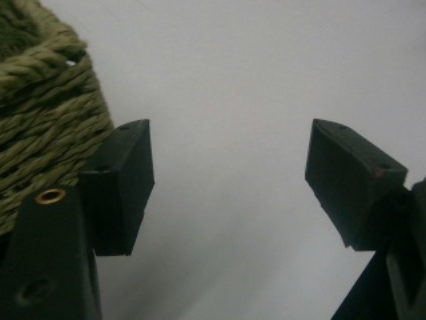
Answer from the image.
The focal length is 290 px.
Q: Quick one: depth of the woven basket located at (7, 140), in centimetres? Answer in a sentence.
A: Looking through the camera, the woven basket located at (7, 140) is about 7.9 centimetres away.
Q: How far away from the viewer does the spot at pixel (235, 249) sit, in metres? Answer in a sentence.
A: From where the picture was taken, the spot at pixel (235, 249) is about 0.166 metres away.
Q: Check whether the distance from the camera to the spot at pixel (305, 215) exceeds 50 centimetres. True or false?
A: false
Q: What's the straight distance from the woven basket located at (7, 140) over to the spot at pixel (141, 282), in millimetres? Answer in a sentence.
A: Measured point to point, the woven basket located at (7, 140) and the spot at pixel (141, 282) are 102 millimetres apart.
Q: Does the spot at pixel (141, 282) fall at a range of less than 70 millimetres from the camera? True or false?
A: false
